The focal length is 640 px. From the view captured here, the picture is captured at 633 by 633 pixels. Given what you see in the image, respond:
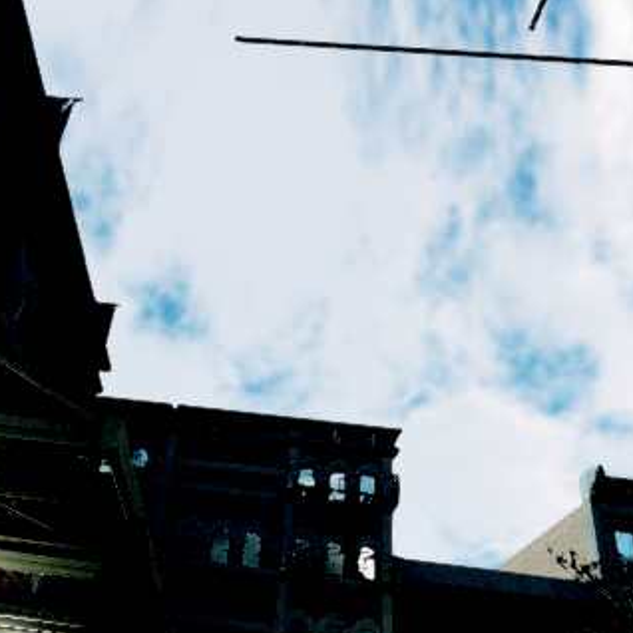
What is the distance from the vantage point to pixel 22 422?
3.27 meters

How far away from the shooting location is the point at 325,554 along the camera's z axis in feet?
61.1

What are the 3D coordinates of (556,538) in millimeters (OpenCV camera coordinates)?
(10190, 9941, 28582)

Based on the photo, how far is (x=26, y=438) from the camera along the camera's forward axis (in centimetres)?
323

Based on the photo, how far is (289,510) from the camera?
63.0 ft

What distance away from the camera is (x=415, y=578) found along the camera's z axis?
2078 centimetres

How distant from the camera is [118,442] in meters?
3.23

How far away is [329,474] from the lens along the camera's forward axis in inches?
801

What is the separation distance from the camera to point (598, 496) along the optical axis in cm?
2503

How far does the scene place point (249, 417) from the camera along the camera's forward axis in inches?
828
